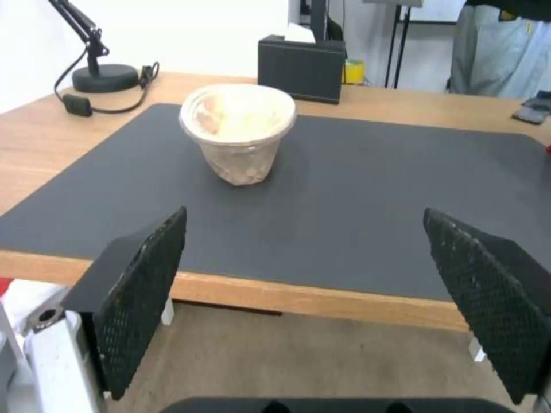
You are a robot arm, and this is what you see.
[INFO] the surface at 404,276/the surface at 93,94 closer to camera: surface at 404,276
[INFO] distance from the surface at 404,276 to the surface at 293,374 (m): 0.89
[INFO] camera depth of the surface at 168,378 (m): 1.01
